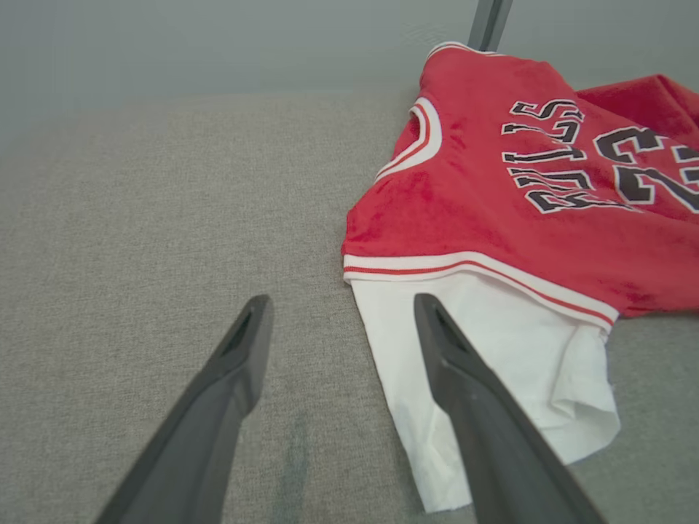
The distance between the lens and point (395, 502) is 6.0 in.
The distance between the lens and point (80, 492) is 6.0 in.
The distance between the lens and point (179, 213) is 10.0 in.
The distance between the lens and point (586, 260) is 8.5 in.
